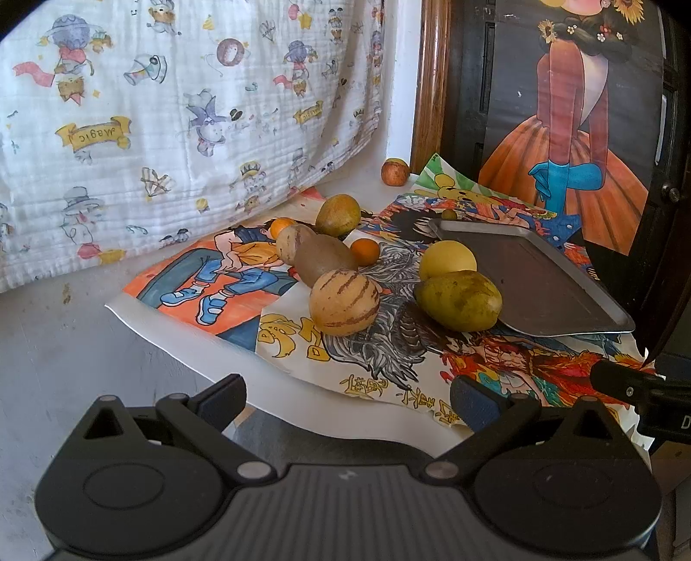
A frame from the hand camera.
If I tell a helper to swap the striped fruit at (344, 298) with the poster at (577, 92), in which direction would they carry the poster across the image, right or left?
1. left
2. right
-> 1
Is a rightward move in the image the correct choice for getting from the striped fruit at (344, 298) to the poster?
1. yes
2. no
-> 1
Towing the striped fruit at (344, 298) and the poster away from the lens together, is the poster the trailing one?
1. no
2. yes
-> 1
Which thirds line could the grey metal tray at (550, 298) reach without crossing the centre of the frame: right or left?
1. left
2. right
-> 2
If a loop walks image rows from top to bottom, which of the striped fruit at (344, 298) or the poster does it hit first?
1. the poster
2. the striped fruit
-> 1
A robot must reject the incorrect claim about distance to the camera. Which does it reject: the striped fruit at (344, 298) is nearer or the poster is nearer?
1. the poster is nearer
2. the striped fruit is nearer
-> 1
